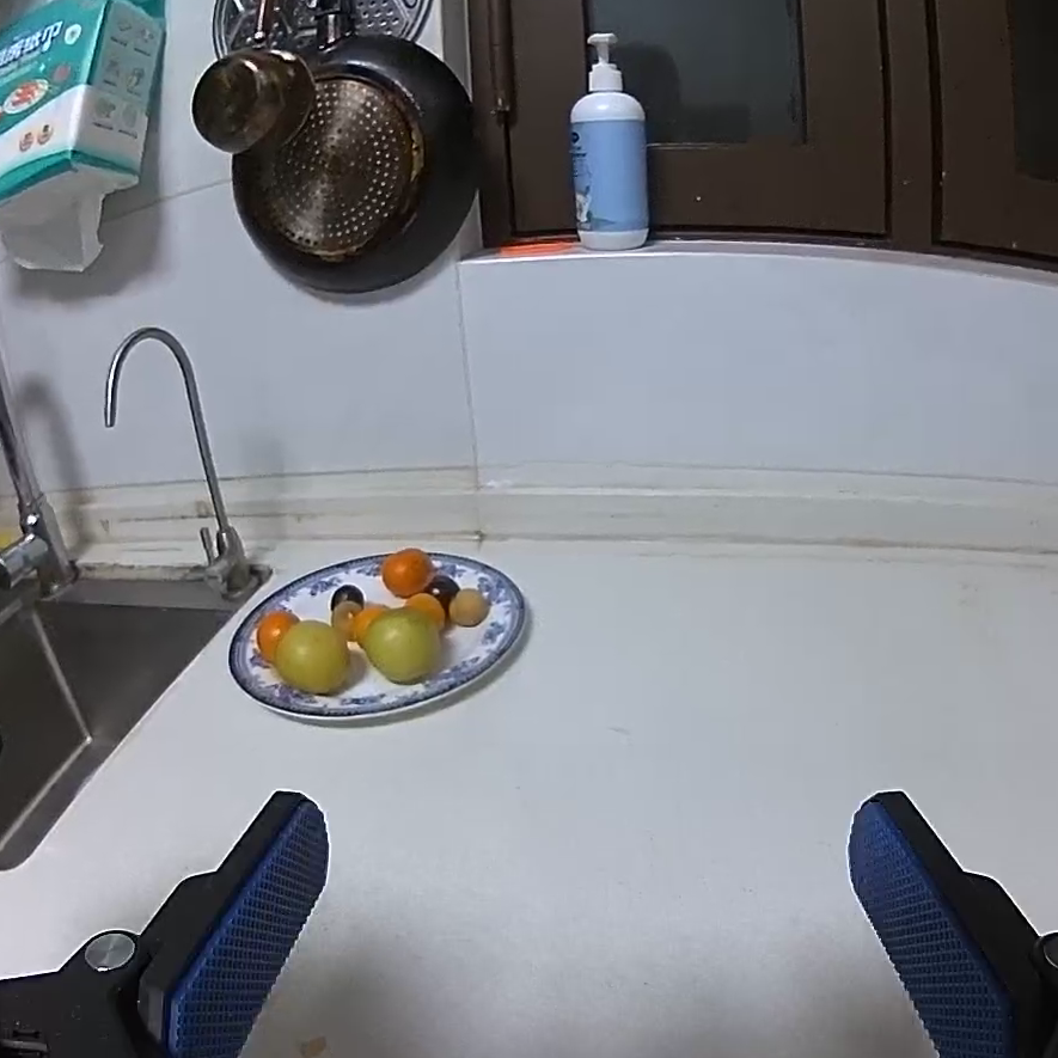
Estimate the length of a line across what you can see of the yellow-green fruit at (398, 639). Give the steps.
Real span ~ 4.9 cm
Edge pixels: (377, 618), (431, 672)
Span in the image = sqrt((431 - 377)**2 + (672 - 618)**2) = 76 px
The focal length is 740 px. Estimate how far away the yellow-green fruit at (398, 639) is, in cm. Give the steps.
Distance from the camera = focal length * real span / span in the image = 740 * 4.9 / 76 = 47.7 cm
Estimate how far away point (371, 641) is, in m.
0.46
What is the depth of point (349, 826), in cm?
36.0
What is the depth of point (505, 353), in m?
0.59
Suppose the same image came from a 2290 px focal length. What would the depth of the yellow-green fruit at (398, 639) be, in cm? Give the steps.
Distance from the camera = focal length * real span / span in the image = 2290 * 4.9 / 76 = 147.6 cm
